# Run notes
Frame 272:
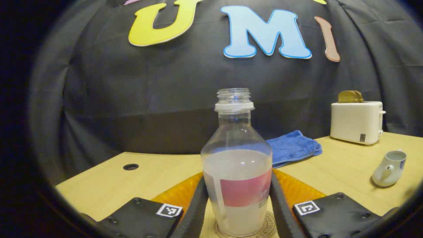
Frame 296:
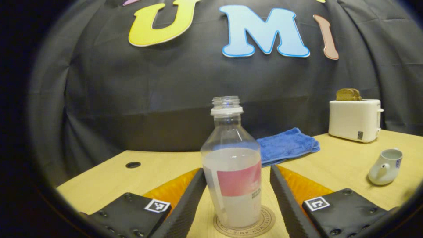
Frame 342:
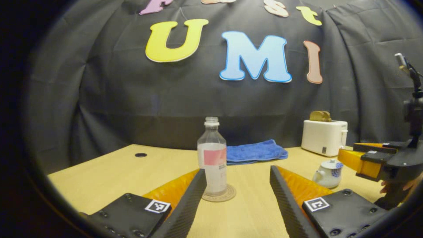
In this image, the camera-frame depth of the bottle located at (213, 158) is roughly 28.9cm.
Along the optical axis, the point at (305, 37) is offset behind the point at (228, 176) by 14.8cm.
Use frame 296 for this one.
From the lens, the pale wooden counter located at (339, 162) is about 25.6cm away.
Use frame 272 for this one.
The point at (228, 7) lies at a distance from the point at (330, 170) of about 76.8cm.
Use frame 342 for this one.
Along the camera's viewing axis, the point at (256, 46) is 57.5cm out.
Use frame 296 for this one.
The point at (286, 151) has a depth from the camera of 38.4cm.
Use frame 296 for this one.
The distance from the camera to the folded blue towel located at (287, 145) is 41.0cm.
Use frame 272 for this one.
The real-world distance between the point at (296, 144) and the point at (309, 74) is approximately 32.5cm.
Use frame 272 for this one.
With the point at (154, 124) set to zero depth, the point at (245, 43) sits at -8.8cm.
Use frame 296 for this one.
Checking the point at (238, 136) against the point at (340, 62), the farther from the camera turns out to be the point at (340, 62).
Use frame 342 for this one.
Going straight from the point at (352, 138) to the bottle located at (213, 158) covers 99.5cm.
